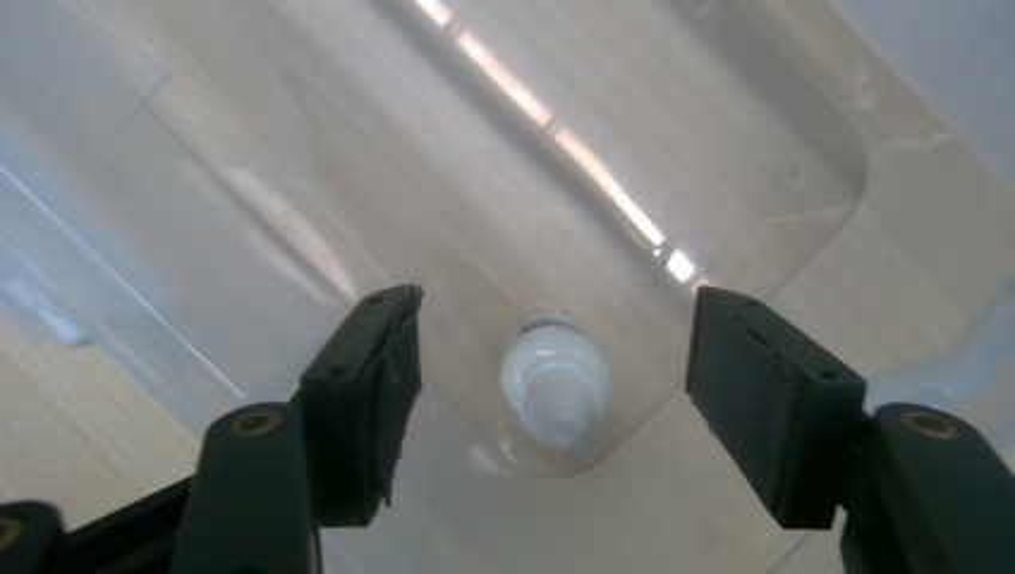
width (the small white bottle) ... 3.3 centimeters.
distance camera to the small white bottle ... 12.9 centimeters.
